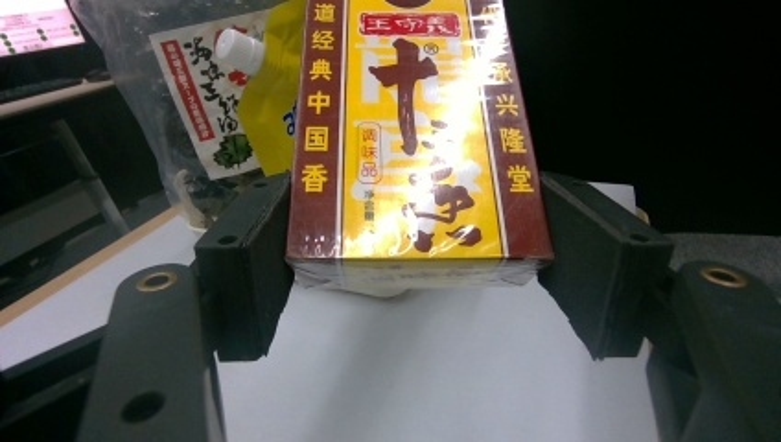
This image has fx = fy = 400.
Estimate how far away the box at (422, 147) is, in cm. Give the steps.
Actual span ≈ 5.2 cm
Endpoints: (297, 147), (531, 147)
Apparent span = 531 − 297 = 234 px
Depth = focal length × actual span ÷ apparent span = 400 × 5.2 ÷ 234 = 8.9 cm
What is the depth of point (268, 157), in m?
0.274
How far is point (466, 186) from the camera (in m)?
0.085
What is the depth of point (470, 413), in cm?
22.7
